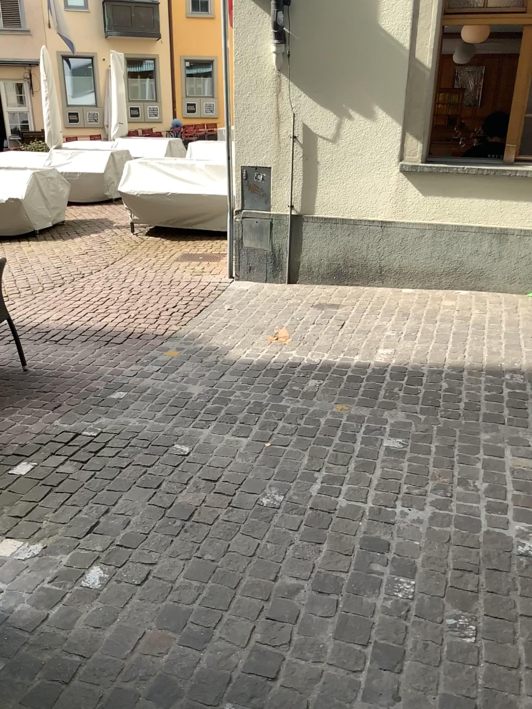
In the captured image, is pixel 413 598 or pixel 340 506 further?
pixel 340 506

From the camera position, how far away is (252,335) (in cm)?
457

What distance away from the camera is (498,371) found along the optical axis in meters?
3.86

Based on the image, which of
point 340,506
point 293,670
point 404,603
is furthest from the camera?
point 340,506

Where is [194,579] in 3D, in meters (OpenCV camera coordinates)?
(-0.25, 0.83, 2.11)

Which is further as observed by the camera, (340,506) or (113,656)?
(340,506)

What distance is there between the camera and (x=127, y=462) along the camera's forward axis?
292 centimetres

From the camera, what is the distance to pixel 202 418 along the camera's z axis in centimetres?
336

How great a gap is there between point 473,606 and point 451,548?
0.29m

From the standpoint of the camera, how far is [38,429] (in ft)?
10.8

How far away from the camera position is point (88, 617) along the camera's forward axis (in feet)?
6.32

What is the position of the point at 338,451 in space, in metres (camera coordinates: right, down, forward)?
(0.37, 0.53, 2.98)

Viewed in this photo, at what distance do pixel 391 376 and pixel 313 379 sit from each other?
50 cm

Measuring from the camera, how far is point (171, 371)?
4016 mm

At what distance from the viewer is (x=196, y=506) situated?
2543 millimetres

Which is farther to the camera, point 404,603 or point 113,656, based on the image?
point 404,603

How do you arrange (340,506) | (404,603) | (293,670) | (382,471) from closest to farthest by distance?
(293,670)
(404,603)
(340,506)
(382,471)

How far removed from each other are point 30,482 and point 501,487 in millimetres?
2165

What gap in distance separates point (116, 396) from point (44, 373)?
75 centimetres

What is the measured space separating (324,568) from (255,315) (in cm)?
304

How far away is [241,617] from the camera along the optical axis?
1938 mm

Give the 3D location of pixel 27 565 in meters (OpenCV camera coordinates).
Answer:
(-0.87, 0.81, 2.17)

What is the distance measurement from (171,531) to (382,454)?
1137 mm
